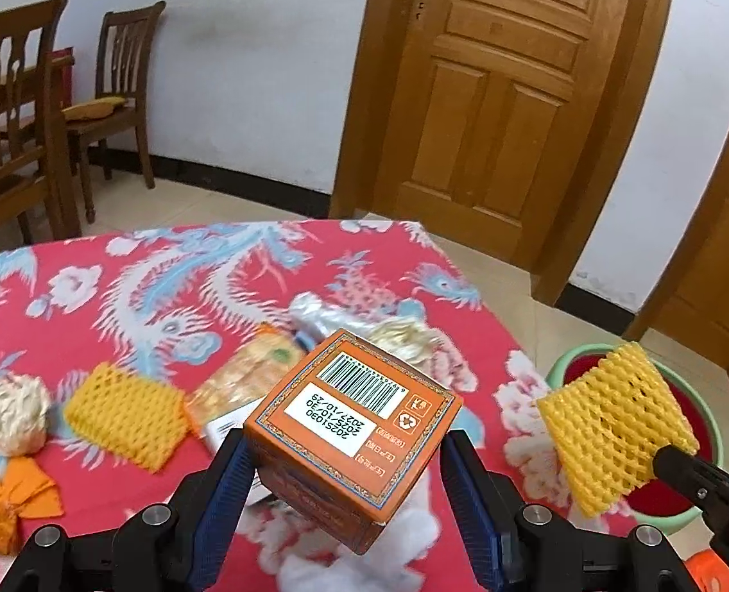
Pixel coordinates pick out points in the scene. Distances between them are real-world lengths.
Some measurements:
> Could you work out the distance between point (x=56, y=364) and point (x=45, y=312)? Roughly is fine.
As the crow flies, point (x=56, y=364) to point (x=45, y=312) is 71 millimetres.
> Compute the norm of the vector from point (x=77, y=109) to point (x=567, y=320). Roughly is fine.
The real-world distance between point (x=77, y=109) and point (x=567, y=320) is approximately 2212 millimetres.
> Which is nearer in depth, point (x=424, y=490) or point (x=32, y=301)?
In the comparison between point (x=424, y=490) and point (x=32, y=301), the closer to the camera is point (x=424, y=490).
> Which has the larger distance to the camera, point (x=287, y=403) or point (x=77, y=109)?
Of point (x=287, y=403) and point (x=77, y=109), the one farther from the camera is point (x=77, y=109).
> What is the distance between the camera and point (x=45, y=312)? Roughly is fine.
In this image, the depth of point (x=45, y=312) is roughly 268 millimetres.
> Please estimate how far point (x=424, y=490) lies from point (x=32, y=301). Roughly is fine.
Point (x=424, y=490) and point (x=32, y=301) sit about 371 millimetres from each other.
